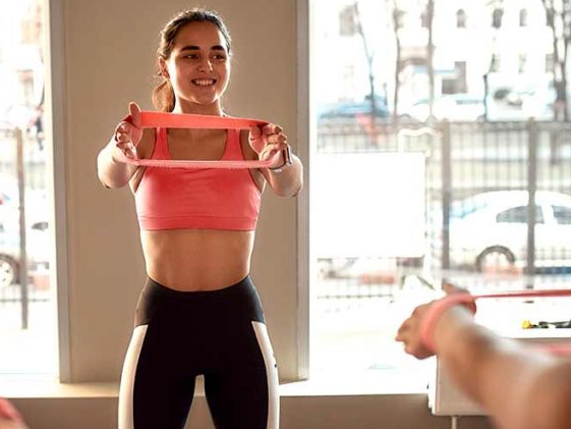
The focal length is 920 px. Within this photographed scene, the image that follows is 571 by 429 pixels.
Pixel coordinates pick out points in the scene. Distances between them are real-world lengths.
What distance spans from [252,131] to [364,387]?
6.35ft

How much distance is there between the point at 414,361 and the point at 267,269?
3.00ft

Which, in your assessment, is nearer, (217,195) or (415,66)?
(217,195)

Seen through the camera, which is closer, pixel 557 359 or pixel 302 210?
pixel 557 359

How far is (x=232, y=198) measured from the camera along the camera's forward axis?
2.77m

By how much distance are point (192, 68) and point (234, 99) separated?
4.44ft

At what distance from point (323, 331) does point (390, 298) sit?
0.37m

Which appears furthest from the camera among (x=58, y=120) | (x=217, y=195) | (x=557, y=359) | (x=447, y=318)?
(x=58, y=120)

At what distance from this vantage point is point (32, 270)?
440 cm

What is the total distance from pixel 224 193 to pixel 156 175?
0.21 m

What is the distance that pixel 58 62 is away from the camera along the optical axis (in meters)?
4.11

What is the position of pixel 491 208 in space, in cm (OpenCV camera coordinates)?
(99, -3, 458)

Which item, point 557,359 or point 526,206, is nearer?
point 557,359

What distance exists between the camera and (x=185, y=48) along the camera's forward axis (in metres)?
2.88

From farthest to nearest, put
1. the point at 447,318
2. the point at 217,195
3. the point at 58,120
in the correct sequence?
the point at 58,120 > the point at 217,195 > the point at 447,318

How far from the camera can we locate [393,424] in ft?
14.2

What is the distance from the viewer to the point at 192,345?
2.62 meters

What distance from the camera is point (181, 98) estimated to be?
9.57 feet

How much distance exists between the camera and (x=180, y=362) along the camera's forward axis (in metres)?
2.62

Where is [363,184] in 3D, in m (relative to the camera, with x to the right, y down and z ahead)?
(0.37, -0.14, 4.51)

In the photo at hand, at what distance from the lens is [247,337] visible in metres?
2.67

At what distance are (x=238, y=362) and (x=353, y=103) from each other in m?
2.12

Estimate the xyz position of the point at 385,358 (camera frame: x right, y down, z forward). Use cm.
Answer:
(49, 72, 467)
